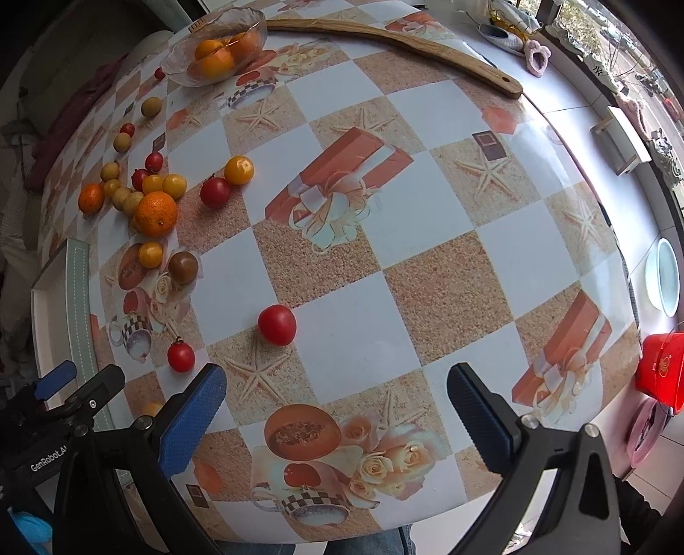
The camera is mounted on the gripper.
From where the picture was taken, point (355,290) is about fifteen centimetres away.
The distance from the camera to point (476,480) is twelve centimetres.
The camera sees point (459,423) at a depth of thirteen centimetres.
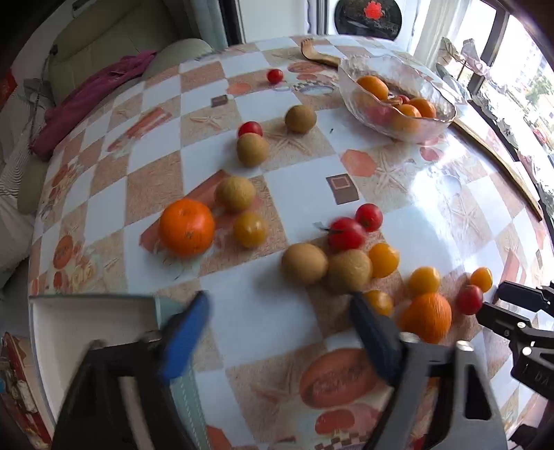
From where the picture was taken, point (217,233) is about fifteen centimetres away.
The distance from the camera to point (257,250) is fourteen centimetres.
The camera sees point (191,229) at a depth of twelve centimetres.
